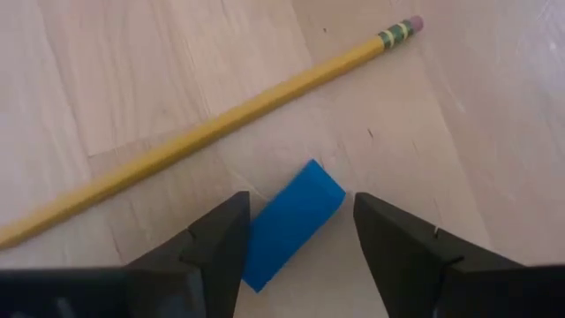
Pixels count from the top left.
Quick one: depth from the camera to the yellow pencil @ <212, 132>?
94mm
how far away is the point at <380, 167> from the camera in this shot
103mm
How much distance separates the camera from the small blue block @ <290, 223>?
94mm
